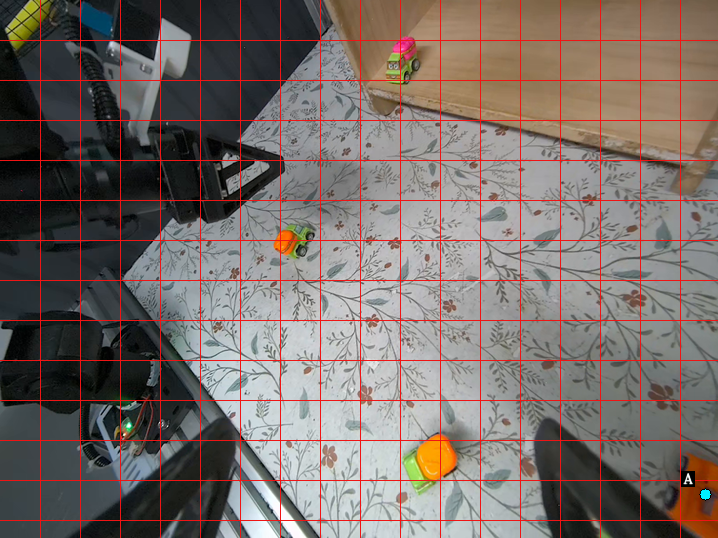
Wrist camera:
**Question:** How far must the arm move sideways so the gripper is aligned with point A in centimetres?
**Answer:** Best guess: 20.2 cm to the right.

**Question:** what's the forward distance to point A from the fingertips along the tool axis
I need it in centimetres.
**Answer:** That'd be 4.4 cm.

